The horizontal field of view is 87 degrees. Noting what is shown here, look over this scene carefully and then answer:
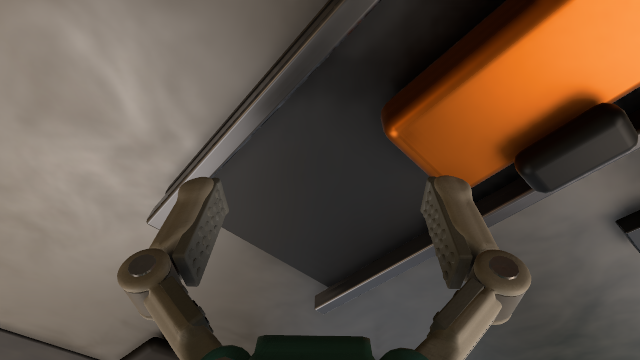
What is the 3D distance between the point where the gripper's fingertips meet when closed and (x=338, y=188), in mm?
57

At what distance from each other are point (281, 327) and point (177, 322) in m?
0.23

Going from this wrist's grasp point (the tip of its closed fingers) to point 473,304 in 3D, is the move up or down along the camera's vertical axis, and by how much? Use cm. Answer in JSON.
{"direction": "down", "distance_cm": 2.4}

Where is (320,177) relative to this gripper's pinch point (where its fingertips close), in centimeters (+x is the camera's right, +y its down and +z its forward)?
(-0.1, -0.6, 5.2)

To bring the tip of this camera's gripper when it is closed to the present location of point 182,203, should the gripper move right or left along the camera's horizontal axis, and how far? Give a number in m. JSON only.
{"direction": "left", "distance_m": 0.044}

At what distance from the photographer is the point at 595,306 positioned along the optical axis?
254mm

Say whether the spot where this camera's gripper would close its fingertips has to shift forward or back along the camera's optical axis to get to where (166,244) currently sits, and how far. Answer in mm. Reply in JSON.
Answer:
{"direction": "back", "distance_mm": 27}

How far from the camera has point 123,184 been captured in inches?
7.47

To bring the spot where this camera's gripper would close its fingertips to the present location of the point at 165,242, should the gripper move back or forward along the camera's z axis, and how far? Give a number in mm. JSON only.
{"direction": "back", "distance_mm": 26}

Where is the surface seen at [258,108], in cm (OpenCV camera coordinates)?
(-2.4, -2.8, 13.3)

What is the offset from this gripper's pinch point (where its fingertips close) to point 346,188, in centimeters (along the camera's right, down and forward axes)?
(1.3, 0.0, 5.6)

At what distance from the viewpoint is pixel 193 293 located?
25.9 cm

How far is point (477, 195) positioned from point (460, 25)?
0.09m

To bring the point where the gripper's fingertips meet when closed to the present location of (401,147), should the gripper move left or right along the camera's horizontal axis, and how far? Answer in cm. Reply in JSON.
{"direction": "right", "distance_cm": 3.0}

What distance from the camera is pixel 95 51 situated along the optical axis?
0.14 meters

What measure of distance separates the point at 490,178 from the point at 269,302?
18.4cm

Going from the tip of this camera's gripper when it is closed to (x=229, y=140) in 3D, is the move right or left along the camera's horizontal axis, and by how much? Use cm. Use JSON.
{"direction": "left", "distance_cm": 3.9}

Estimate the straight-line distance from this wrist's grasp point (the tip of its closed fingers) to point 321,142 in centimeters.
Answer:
4.4

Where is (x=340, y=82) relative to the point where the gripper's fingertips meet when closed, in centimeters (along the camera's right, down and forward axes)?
(0.7, -4.5, 2.0)

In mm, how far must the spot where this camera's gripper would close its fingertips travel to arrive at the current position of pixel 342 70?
52
